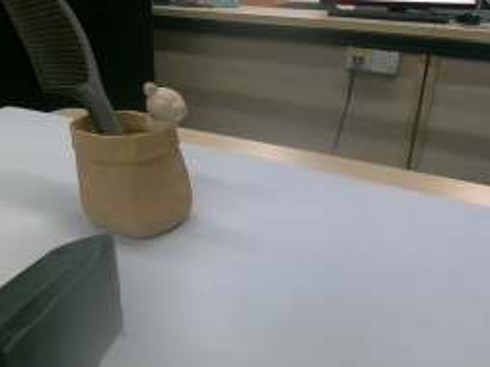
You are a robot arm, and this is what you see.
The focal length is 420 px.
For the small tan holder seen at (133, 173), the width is 0.08 meters.
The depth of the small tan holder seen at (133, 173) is 0.29 meters.
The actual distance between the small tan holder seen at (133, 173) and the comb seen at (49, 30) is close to 0.12 meters.
